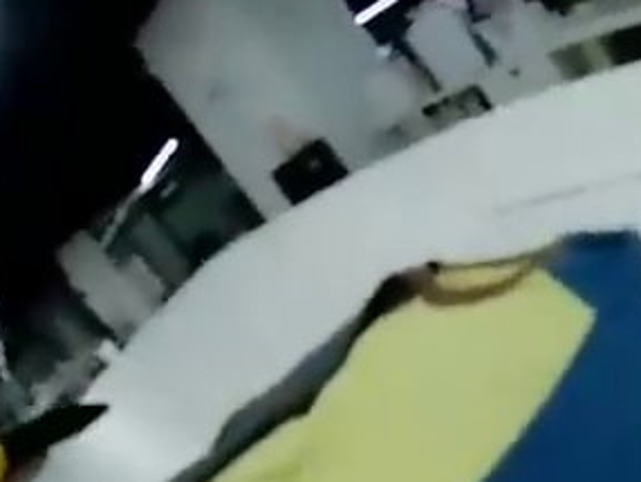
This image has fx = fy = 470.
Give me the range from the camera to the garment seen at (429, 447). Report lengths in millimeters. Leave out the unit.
220
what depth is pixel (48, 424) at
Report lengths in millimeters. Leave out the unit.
293
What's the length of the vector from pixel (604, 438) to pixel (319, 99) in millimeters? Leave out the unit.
2939
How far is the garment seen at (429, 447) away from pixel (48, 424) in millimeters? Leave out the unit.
276
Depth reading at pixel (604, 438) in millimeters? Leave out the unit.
141
